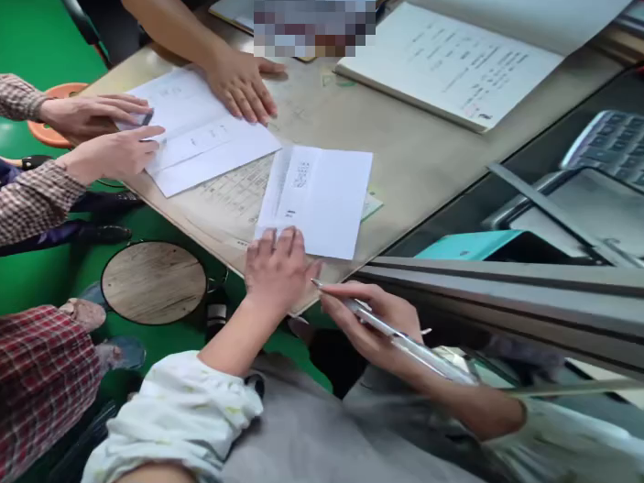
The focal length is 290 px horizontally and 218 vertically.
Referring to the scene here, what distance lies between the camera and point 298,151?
0.45 metres

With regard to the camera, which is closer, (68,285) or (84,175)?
(84,175)

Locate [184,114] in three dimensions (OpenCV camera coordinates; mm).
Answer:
(-208, -271, 407)

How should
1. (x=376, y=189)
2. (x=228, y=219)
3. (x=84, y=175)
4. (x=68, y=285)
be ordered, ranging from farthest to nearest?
(x=68, y=285), (x=376, y=189), (x=228, y=219), (x=84, y=175)

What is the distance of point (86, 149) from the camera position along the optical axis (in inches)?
11.37

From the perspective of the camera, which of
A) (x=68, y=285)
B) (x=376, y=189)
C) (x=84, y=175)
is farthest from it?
(x=68, y=285)

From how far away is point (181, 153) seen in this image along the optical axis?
0.40 metres

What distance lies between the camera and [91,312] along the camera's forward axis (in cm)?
88.0

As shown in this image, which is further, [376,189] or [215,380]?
[376,189]

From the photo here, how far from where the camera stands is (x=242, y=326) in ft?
1.13

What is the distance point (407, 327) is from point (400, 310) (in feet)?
0.06

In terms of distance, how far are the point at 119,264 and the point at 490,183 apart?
0.75 m

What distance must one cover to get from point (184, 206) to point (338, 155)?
254 mm

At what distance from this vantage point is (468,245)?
1.453ft

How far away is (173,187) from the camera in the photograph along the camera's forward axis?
0.40 metres

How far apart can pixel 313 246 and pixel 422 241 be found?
0.15 meters

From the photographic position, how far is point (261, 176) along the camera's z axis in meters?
0.44

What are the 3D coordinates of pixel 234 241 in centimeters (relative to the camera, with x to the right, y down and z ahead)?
(-12.4, 0.2, 42.2)

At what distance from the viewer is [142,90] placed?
0.39 m

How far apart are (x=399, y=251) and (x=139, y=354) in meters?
1.05

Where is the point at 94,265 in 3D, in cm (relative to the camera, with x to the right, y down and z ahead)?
(-86.1, 14.4, 94.0)

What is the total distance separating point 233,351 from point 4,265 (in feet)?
4.28
